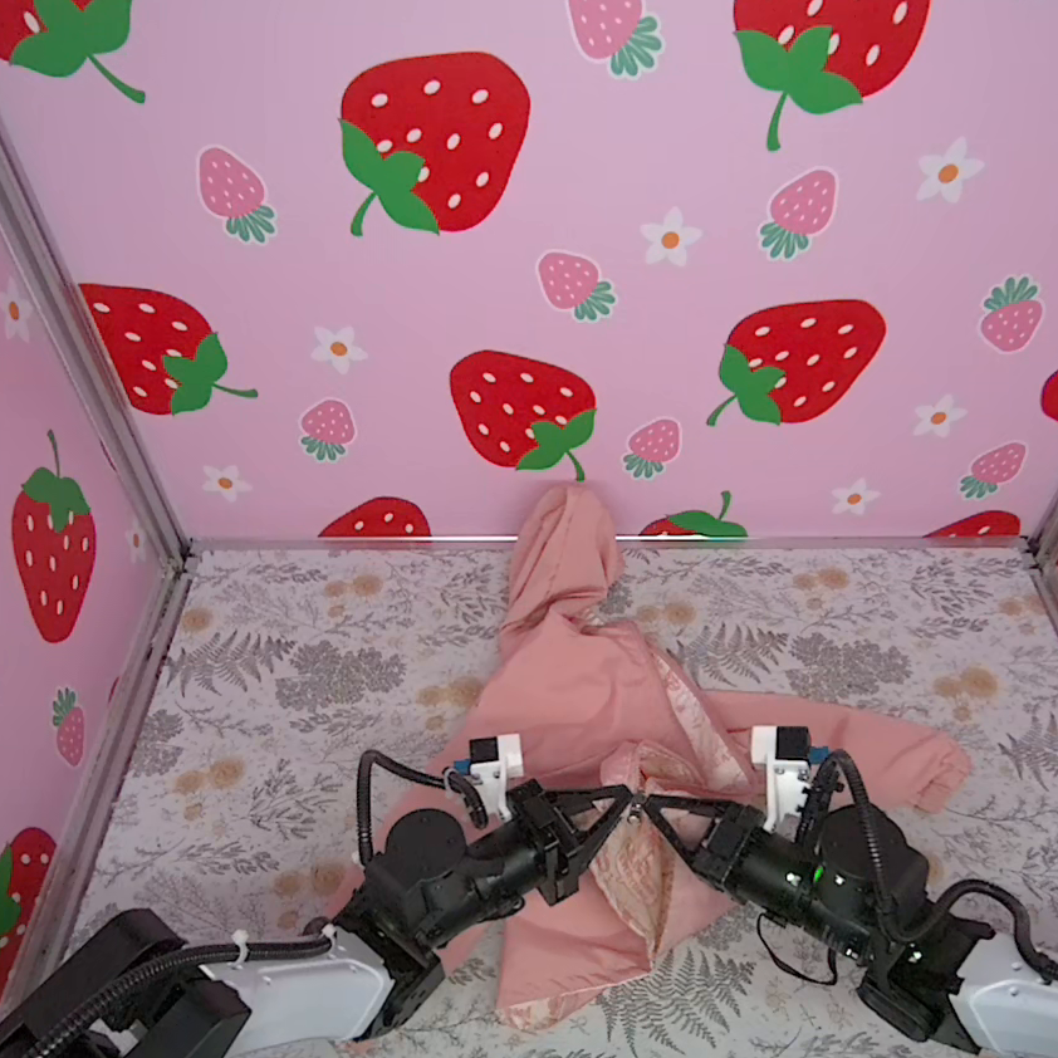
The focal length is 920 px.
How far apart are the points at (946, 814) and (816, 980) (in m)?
0.36
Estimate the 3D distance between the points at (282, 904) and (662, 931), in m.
0.39
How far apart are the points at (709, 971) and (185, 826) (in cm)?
56.8
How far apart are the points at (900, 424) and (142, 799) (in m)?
0.99
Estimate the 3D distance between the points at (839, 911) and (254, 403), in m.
0.87
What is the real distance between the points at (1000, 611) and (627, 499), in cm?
50.1
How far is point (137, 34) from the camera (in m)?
0.81
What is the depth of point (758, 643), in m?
1.14
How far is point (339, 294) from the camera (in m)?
1.00
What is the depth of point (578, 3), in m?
0.80
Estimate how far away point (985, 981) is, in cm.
58.9
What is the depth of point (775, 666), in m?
1.11
